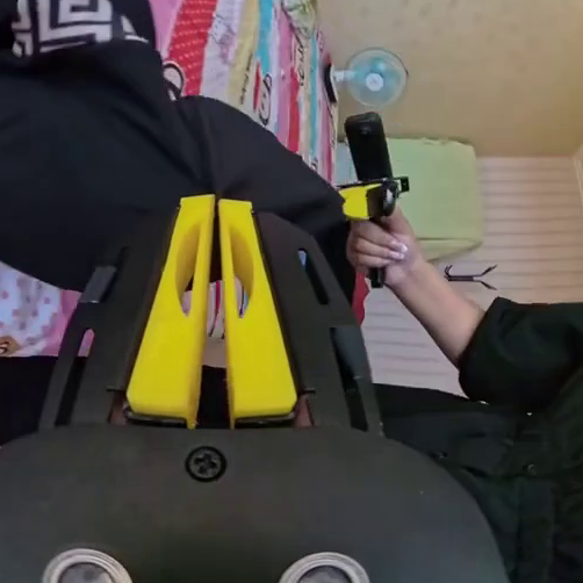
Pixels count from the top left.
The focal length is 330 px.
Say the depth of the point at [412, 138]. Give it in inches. 92.7
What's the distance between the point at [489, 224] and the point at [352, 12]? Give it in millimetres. 2026
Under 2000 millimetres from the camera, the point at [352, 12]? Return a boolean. True
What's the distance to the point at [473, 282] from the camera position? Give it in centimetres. 248.4
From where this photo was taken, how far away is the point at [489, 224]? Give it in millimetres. 2500
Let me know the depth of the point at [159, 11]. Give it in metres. 0.328
